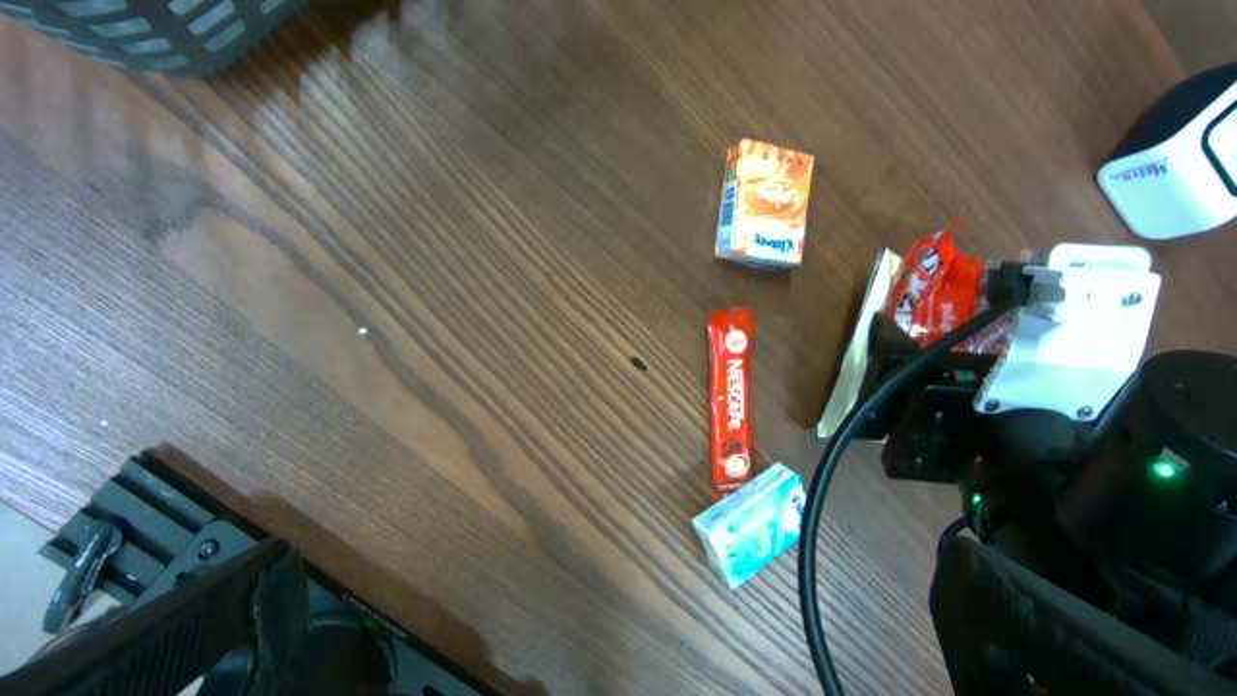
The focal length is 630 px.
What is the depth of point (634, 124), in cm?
39.9
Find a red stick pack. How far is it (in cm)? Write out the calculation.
Position in the image: (731, 321)
Endpoints: (730, 308), (730, 492)
Size in the image = 492 − 308 = 184 px
True size ≈ 12.3 cm
Depth = focal length × true size ÷ size in the image = 630 × 12.3 ÷ 184 = 42.1 cm
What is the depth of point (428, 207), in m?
0.36
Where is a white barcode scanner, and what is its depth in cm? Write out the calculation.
Position in the image: (1166, 176)
Endpoints: (1167, 93), (1167, 236)
Size in the image = 236 − 93 = 143 px
True size ≈ 11.6 cm
Depth = focal length × true size ÷ size in the image = 630 × 11.6 ÷ 143 = 51.1 cm
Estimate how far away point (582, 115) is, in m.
0.39
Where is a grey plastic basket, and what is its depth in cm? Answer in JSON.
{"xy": [178, 37], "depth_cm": 26.8}
